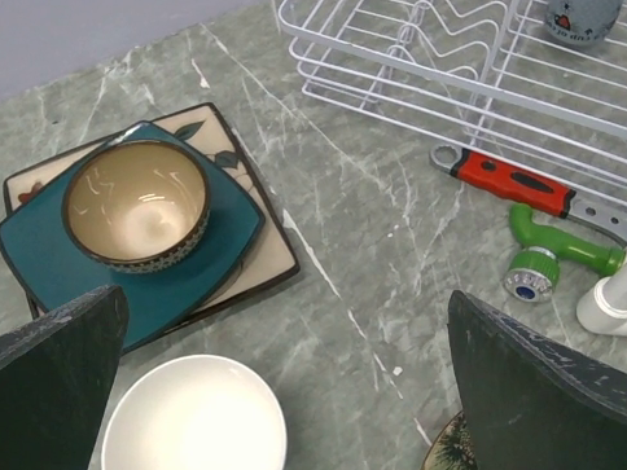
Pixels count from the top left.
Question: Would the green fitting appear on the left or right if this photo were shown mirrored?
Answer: Left

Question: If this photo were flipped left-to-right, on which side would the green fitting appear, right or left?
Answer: Left

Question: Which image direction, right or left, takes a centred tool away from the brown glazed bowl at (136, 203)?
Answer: Right

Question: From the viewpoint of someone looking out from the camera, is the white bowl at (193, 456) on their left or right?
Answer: Left

